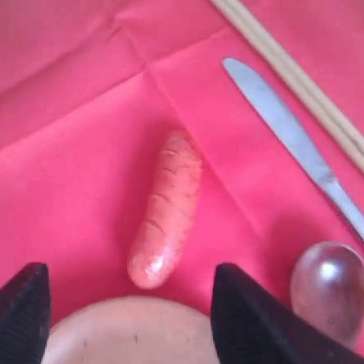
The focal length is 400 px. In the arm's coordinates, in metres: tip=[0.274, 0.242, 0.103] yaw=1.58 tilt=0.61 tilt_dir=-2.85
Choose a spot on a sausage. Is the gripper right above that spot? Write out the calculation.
Sausage: pixel (168, 208)
Going straight down, the gripper lands at: (164, 284)
Gap right in the picture ≈ 0.003 m
Gap up in the picture ≈ 0.040 m
Picture right, in the arm's axes = (cos(yaw), sin(yaw)) = (cos(1.58), sin(1.58)) = (-0.009, 1.000)
Picture up, in the arm's axes = (-sin(yaw), cos(yaw)) = (-1.000, -0.009)
Move = gap right × picture right + gap up × picture up = 0.003 × (-0.009, 1.000) + 0.040 × (-1.000, -0.009) = (-0.040, 0.003) m
Target = tip + move = (0.274, 0.242) + (-0.040, 0.003) = (0.234, 0.245) m
Distance to move = √((-0.040)² + 0.003²) = 0.040 m
Lined up (within 0.02 m)? 0.040 ≥ 0.02, so no
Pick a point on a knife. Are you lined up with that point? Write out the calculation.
Knife: pixel (294, 139)
Going straight down, the gripper lands at: (164, 284)
Gap right in the picture ≈ 0.078 m
Gap up in the picture ≈ 0.087 m
Picture right, in the arm's axes = (cos(yaw), sin(yaw)) = (cos(1.58), sin(1.58)) = (-0.009, 1.000)
Picture up, in the arm's axes = (-sin(yaw), cos(yaw)) = (-1.000, -0.009)
Move = gap right × picture right + gap up × picture up = 0.078 × (-0.009, 1.000) + 0.087 × (-1.000, -0.009) = (-0.088, 0.077) m
Target = tip + move = (0.274, 0.242) + (-0.088, 0.077) = (0.186, 0.319) m
Distance to move = √((-0.088)² + 0.077²) = 0.117 m
Lined up (within 0.02 m)? 0.117 ≥ 0.02, so no
